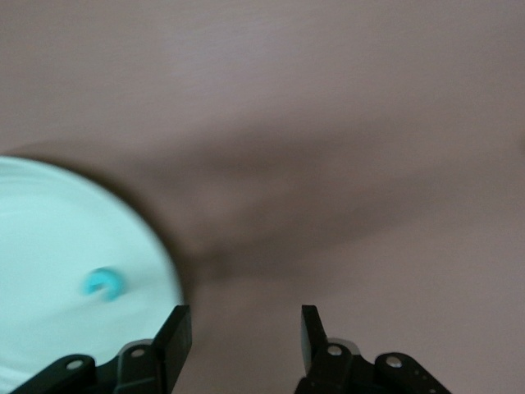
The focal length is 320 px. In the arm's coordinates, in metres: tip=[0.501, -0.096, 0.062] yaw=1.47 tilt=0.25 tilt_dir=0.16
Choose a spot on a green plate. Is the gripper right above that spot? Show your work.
Green plate: pixel (49, 231)
Spot straight below the gripper: (244, 254)
Error right in the image ≈ -0.128 m
Error up in the image ≈ 0.027 m
Image right, in the arm's axes = (cos(yaw), sin(yaw)) = (cos(1.47), sin(1.47)) = (0.101, 0.995)
Image up, in the arm's axes = (-sin(yaw), cos(yaw)) = (-0.995, 0.101)
Move = error right × image right + error up × image up = -0.128 × (0.101, 0.995) + 0.027 × (-0.995, 0.101) = (-0.040, -0.125) m
Target = tip + move = (0.501, -0.096) + (-0.040, -0.125) = (0.461, -0.221) m
Length of the move = √((-0.040)² + (-0.125)²) = 0.131 m
Lined up (within 0.02 m)? 0.131 ≥ 0.02, so no
